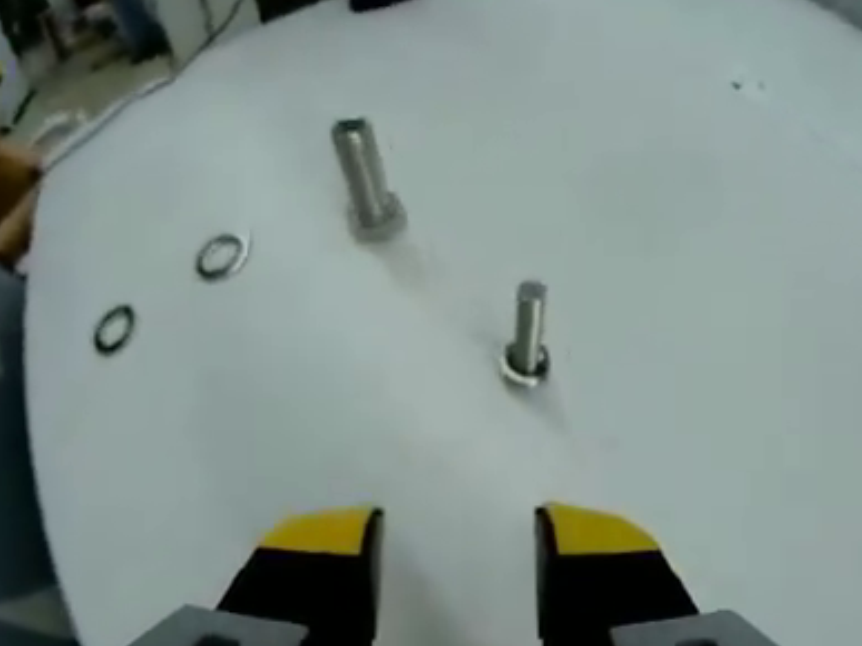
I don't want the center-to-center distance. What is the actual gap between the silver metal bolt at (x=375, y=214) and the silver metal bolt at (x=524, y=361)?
0.095 meters.
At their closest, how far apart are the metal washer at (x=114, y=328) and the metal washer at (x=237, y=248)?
0.048 meters.
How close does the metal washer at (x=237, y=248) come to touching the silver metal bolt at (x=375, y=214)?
0.060 meters.
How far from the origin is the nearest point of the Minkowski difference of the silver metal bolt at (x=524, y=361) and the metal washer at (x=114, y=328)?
0.208 meters.
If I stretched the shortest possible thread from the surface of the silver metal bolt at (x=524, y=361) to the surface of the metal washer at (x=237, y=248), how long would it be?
0.156 meters.
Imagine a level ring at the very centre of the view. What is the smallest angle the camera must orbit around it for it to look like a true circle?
34 degrees.
